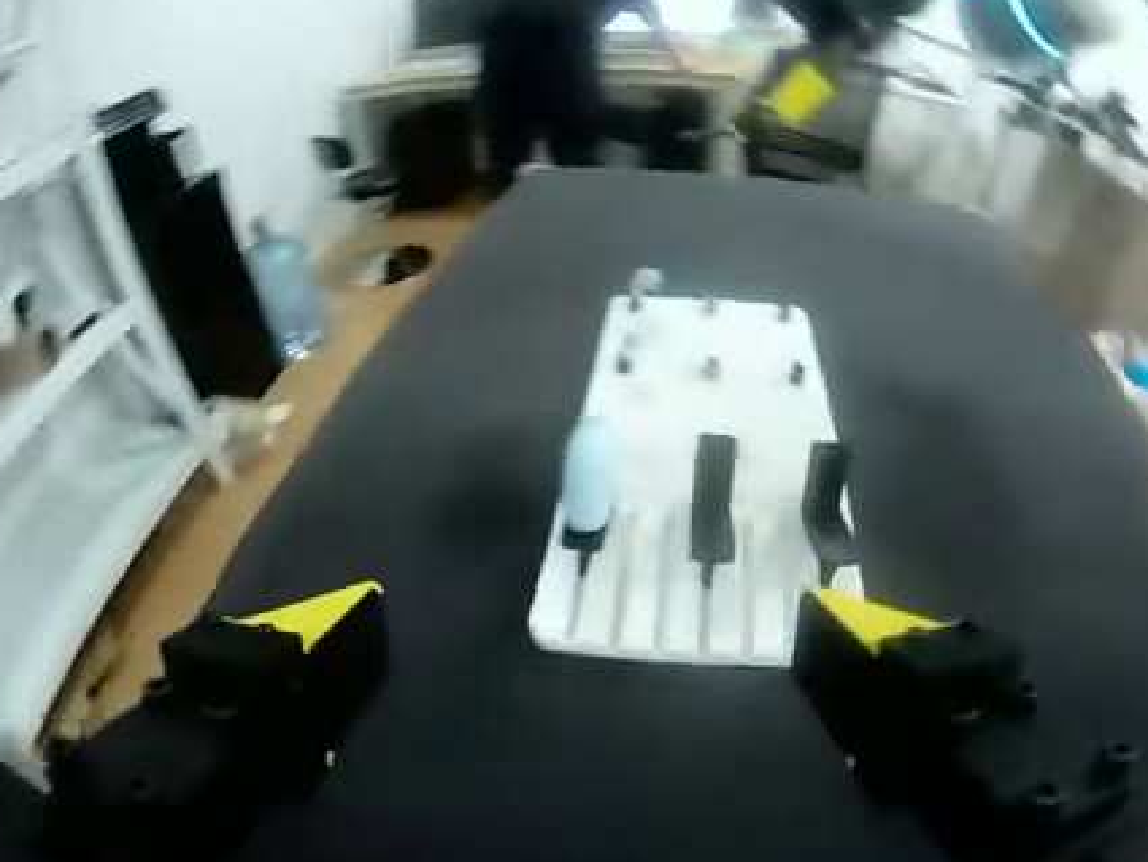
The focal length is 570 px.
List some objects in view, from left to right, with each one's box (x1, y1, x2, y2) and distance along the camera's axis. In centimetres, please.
light blue bottle: [246, 219, 327, 362], 158.2 cm
black office chair: [311, 135, 432, 289], 220.1 cm
wooden desk: [340, 51, 751, 173], 225.4 cm
white plastic tray: [529, 295, 837, 667], 38.2 cm
black handled tool: [689, 435, 737, 589], 27.4 cm
black handled tool: [802, 443, 859, 586], 25.0 cm

